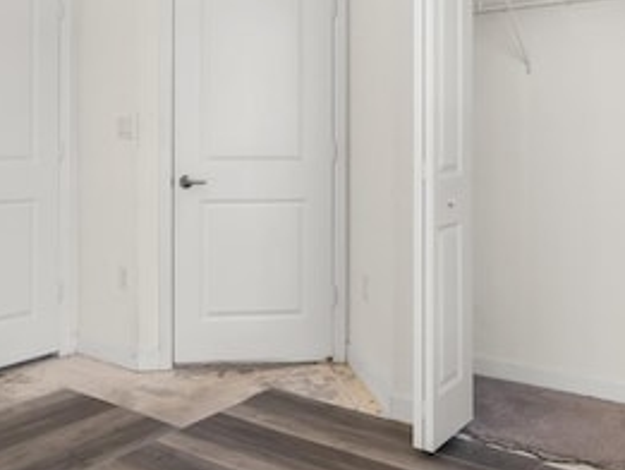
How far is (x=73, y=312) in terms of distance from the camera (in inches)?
160

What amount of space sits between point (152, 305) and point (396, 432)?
4.73 feet

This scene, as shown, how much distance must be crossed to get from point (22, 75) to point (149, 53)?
66cm

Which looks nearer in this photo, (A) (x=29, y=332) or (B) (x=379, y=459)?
(B) (x=379, y=459)

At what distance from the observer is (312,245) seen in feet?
13.0

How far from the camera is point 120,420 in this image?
10.4ft

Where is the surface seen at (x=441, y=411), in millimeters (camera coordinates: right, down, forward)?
(469, 643, 2901)

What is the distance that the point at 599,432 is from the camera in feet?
10.3

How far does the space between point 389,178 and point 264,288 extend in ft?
3.23

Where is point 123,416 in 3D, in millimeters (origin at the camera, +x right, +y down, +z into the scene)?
(-821, 764, 3224)

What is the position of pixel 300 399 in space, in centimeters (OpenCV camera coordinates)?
(-7, 73, 349)

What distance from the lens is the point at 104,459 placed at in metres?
2.79

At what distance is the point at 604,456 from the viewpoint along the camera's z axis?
2919 mm

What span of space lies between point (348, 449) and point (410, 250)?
0.86 meters

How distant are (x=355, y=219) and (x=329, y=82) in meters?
0.73

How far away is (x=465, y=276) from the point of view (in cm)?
307

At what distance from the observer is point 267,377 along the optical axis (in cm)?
378

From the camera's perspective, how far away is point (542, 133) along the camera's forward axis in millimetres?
3573

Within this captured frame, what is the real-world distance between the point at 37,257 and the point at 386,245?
183cm

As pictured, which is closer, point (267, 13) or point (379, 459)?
point (379, 459)

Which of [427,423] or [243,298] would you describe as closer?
[427,423]
